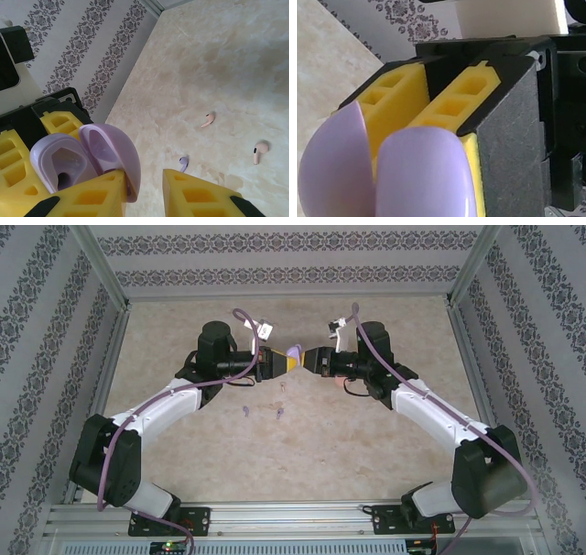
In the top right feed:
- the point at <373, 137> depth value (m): 0.131
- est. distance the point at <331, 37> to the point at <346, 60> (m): 0.048
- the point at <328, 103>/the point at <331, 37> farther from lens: point at <331, 37>
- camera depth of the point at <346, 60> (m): 0.585
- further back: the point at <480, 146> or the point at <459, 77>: point at <459, 77>
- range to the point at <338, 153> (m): 0.088
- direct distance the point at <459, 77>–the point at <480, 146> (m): 0.034
